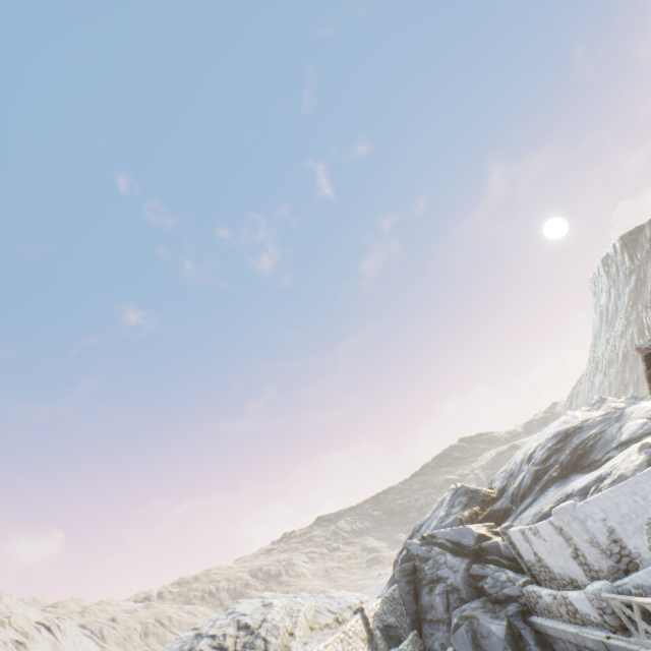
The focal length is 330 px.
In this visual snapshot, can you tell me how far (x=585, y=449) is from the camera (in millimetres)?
23250

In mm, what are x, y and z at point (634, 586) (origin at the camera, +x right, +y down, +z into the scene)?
(9410, 7953, 9922)

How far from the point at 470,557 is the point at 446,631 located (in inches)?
148

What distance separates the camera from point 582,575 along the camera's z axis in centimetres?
1188

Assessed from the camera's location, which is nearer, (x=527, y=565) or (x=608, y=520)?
(x=608, y=520)

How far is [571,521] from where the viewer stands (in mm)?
11422

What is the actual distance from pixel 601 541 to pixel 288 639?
58.9ft

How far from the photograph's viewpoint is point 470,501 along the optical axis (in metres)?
26.1

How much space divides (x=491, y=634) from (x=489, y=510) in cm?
1118

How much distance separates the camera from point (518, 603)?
1520 cm

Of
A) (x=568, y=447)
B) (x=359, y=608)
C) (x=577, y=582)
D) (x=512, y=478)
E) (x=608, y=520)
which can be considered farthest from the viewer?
(x=512, y=478)

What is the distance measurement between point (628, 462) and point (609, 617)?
317 inches

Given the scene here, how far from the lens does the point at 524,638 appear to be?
14148mm

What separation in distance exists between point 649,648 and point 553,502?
1151 cm

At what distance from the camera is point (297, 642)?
18750 millimetres

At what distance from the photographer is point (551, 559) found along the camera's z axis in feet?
43.9

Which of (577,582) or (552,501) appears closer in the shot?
(577,582)

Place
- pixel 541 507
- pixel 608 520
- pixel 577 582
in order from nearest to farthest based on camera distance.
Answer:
pixel 608 520
pixel 577 582
pixel 541 507

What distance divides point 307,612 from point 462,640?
479 inches

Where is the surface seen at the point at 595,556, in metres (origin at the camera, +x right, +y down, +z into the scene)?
(9.02, 7.73, 10.87)

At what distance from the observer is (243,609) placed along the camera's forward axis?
76.6ft

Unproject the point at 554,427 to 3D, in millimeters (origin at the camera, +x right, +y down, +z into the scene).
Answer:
(19808, 8828, 28109)

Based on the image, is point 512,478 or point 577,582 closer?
point 577,582
